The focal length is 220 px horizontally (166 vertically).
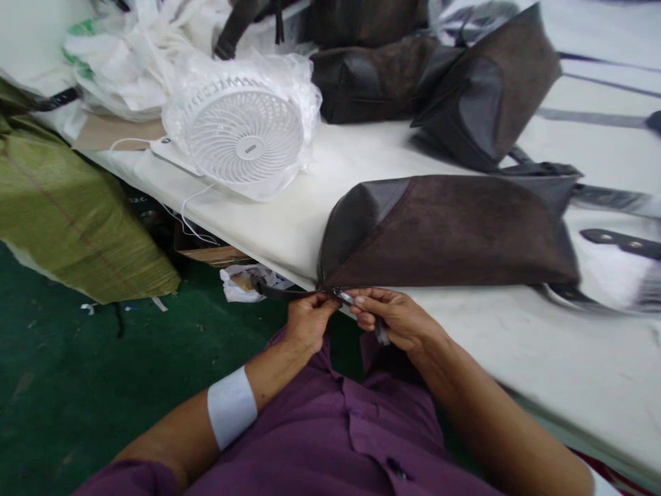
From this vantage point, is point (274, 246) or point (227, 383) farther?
point (274, 246)

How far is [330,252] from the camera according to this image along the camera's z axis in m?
0.308

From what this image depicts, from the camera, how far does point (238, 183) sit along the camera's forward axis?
341 millimetres

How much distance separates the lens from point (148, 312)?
94.9 centimetres

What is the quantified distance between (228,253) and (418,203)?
78.3 centimetres

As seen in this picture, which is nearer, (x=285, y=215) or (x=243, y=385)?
(x=243, y=385)

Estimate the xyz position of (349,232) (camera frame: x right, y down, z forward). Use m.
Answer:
(0.022, -0.027, 0.300)

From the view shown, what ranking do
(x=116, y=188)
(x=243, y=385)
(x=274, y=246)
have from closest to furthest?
(x=243, y=385) → (x=274, y=246) → (x=116, y=188)

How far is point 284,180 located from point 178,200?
229 mm

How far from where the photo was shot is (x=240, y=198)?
0.392 m

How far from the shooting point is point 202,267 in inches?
42.56

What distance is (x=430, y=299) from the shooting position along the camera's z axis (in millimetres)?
364

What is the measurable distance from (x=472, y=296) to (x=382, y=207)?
0.792 ft

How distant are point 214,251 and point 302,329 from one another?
664 millimetres

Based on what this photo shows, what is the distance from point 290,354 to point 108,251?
829 millimetres

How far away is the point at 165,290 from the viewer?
3.104ft

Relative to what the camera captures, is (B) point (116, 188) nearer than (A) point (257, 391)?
No

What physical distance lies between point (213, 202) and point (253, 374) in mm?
372

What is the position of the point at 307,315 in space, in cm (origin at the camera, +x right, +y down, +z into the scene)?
(-3.4, 12.9, 30.5)

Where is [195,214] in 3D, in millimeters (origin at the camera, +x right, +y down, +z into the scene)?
(-275, -93, 396)

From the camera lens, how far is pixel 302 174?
44.5cm

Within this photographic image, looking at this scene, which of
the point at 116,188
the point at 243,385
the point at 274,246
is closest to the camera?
the point at 243,385

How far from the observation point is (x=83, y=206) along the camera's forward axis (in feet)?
1.579
